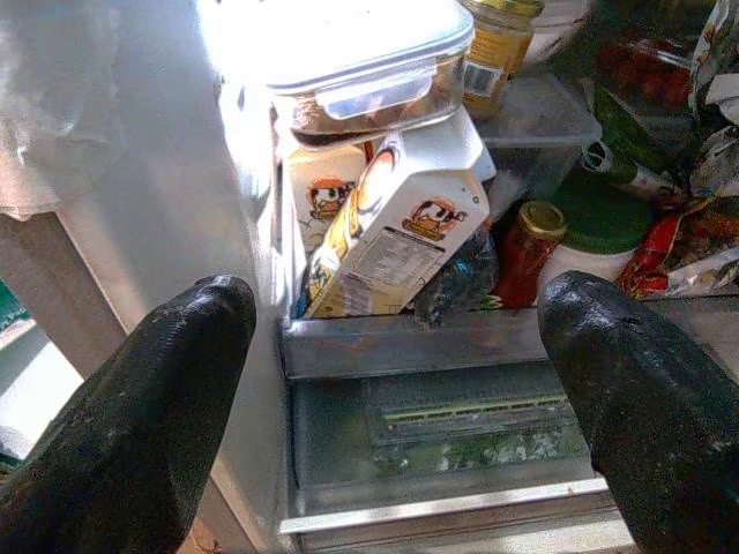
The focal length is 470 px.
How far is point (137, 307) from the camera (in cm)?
14.5
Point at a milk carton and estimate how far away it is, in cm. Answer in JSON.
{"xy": [417, 202], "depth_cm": 30.8}
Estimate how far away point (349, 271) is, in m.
0.35
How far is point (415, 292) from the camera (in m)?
0.37
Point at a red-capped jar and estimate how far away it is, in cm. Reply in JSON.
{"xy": [535, 236], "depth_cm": 35.7}
